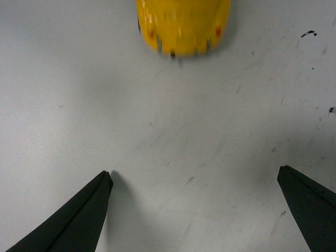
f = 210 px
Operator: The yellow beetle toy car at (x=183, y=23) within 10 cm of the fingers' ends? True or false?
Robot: True.
